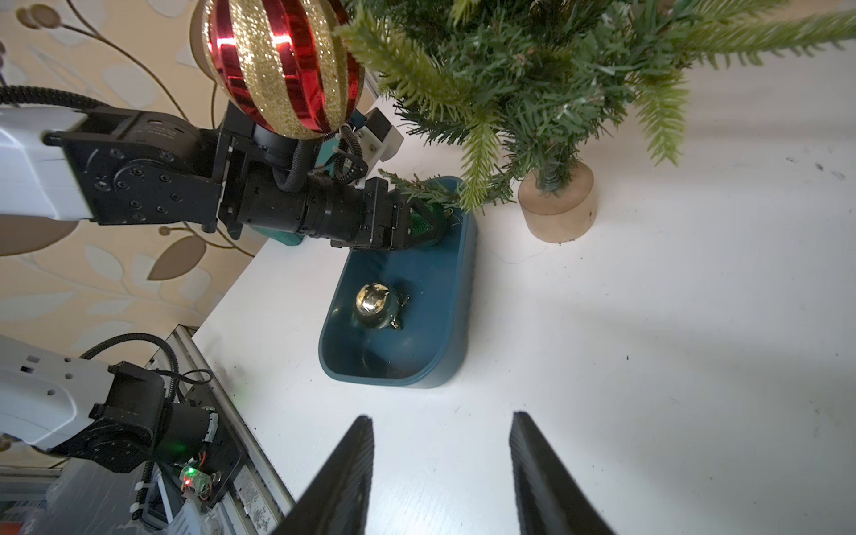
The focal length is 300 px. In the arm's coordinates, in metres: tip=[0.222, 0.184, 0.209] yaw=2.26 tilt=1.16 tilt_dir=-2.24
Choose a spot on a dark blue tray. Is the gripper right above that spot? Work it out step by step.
Dark blue tray: at (414, 355)
Where the gripper would land: (547, 480)
Gap right in the picture ≈ -0.126 m
Gap up in the picture ≈ 0.114 m
Picture right, in the arm's axes = (cos(yaw), sin(yaw)) = (cos(2.26), sin(2.26)) = (-0.636, 0.772)
Picture up, in the arm's axes = (-sin(yaw), cos(yaw)) = (-0.772, -0.636)
Move = gap right · picture right + gap up · picture up = -0.126 · (-0.636, 0.772) + 0.114 · (-0.772, -0.636) = (-0.008, -0.170) m
Goal = tip + move = (0.222, 0.184) + (-0.008, -0.170) = (0.214, 0.014) m
Distance to move = √((-0.008)² + (-0.170)²) = 0.170 m
Lined up (within 0.02 m)? 0.170 ≥ 0.02, so no
